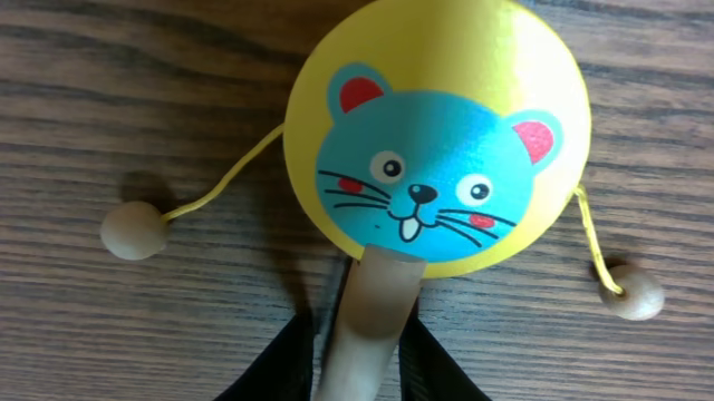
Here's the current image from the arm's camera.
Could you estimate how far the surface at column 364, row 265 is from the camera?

Looks like 7 centimeters.

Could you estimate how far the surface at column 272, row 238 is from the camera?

Looks like 8 centimeters.

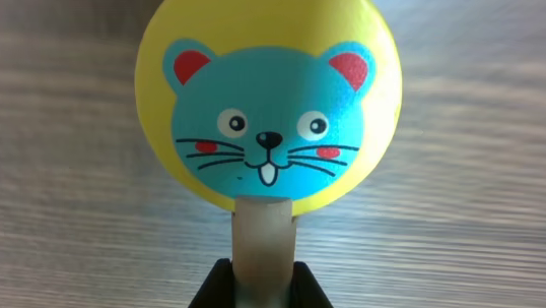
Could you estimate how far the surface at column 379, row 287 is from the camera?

Looks like 17 centimeters.

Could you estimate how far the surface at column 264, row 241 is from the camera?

Looks like 8 centimeters.

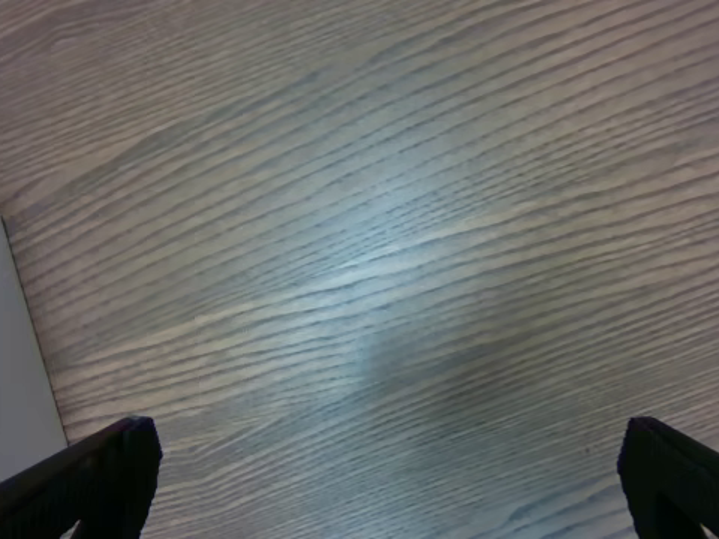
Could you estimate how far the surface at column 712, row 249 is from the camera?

Looks like 27 centimeters.

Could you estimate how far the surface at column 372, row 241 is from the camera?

Looks like 29 centimeters.

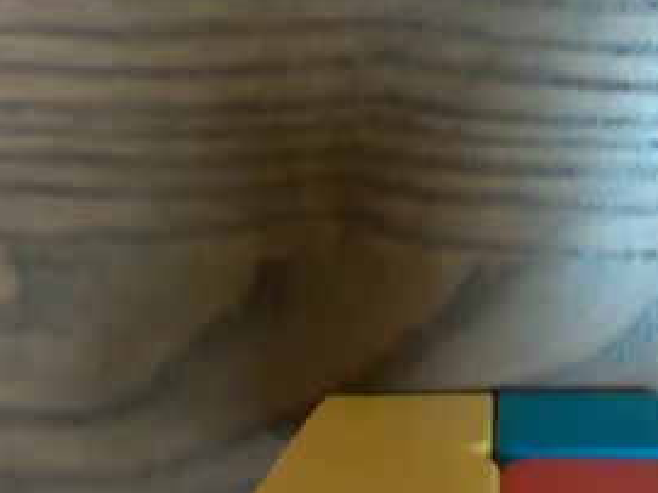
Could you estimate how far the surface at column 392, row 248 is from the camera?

Looks like 11 centimeters.

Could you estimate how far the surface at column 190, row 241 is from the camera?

Looks like 12 centimeters.

